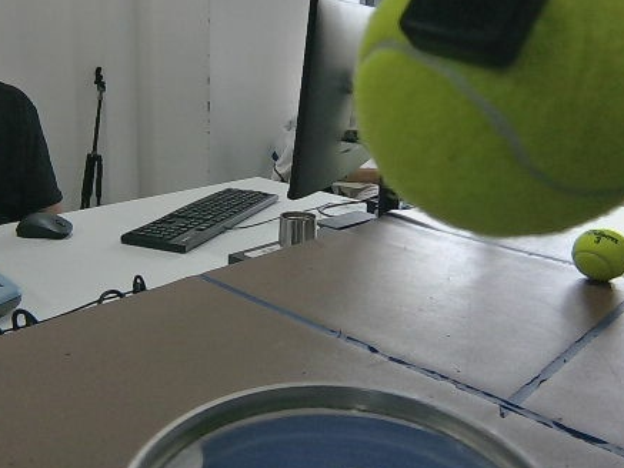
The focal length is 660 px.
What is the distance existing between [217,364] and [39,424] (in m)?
0.160

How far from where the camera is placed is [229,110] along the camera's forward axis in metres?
2.509

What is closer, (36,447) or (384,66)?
(384,66)

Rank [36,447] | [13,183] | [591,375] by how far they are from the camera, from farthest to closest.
[13,183], [591,375], [36,447]

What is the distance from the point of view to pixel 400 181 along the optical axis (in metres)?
0.137

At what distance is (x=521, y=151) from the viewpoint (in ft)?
0.394

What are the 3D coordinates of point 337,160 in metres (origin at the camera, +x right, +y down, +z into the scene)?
(0.046, -0.134, 1.203)

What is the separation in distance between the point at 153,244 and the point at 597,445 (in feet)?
2.855

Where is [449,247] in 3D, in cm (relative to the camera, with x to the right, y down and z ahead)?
(19.5, 1.9, 96.0)

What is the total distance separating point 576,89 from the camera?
0.114m

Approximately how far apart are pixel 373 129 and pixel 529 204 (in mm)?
33

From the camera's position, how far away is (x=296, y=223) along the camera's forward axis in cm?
99.9

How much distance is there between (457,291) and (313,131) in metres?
0.383

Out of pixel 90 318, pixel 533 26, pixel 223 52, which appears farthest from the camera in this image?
pixel 223 52

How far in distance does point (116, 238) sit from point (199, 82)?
1295 mm

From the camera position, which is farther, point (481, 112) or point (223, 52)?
point (223, 52)

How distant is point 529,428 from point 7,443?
388 mm

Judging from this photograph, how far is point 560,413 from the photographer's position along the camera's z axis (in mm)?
552

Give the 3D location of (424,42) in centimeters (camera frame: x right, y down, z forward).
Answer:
(2.0, -3.3, 11.5)

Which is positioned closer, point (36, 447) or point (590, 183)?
point (590, 183)

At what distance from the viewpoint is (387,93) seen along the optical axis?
0.417 feet

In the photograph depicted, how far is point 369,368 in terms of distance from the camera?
23.85 inches

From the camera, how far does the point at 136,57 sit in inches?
101.82
